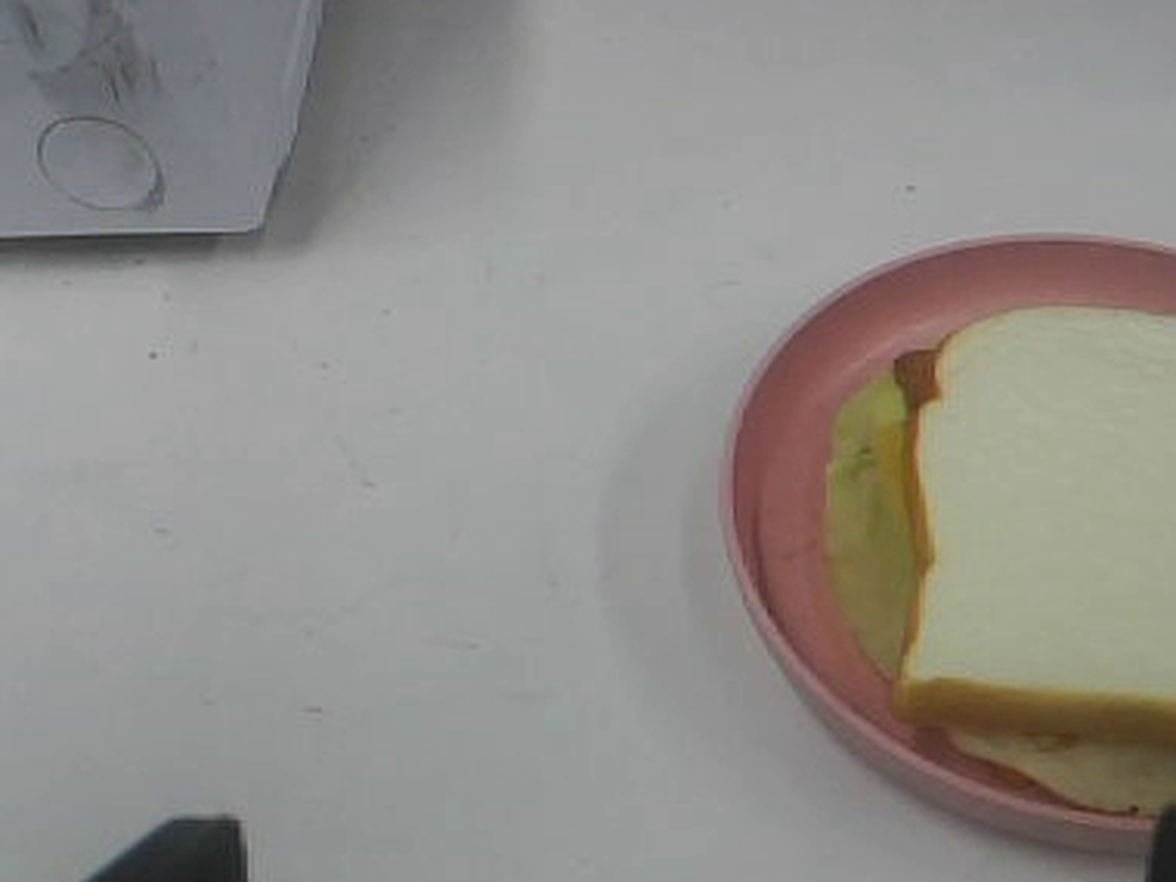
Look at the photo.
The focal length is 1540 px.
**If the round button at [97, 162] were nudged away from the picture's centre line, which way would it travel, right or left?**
left

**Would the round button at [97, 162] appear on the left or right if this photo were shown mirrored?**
right

